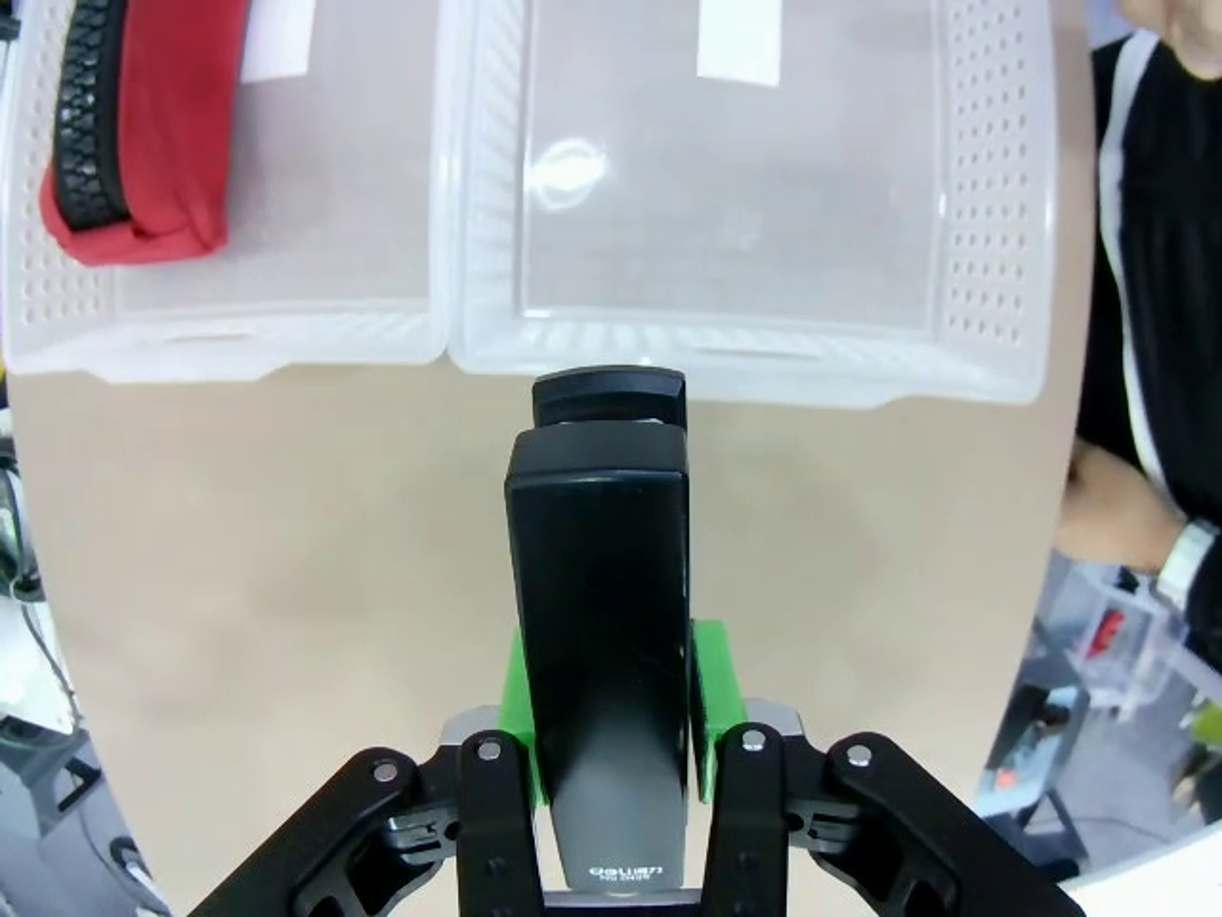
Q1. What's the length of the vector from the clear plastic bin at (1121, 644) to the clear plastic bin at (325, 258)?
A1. 70.5 inches

